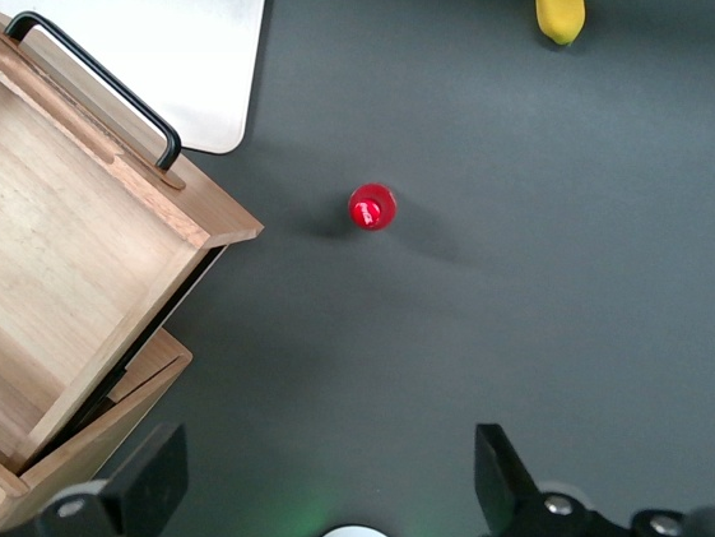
- From where this photo was taken, how far away is point (650, 390)? Reply in plain English.
- Somewhere near 66.7 cm.
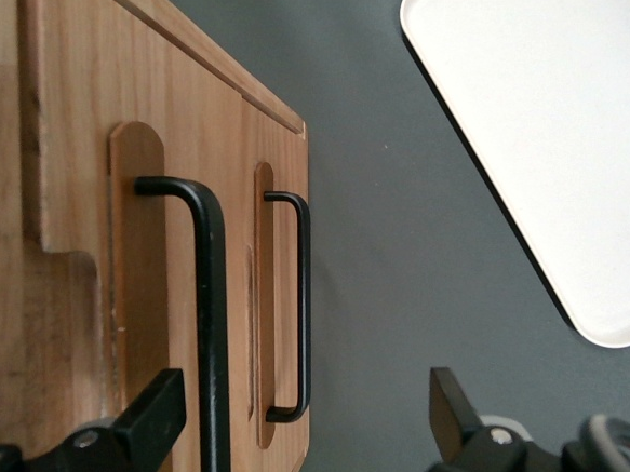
- From where this photo was taken, how far away is point (407, 308)? Reply in plain English.
- Somewhere near 40.9 cm.
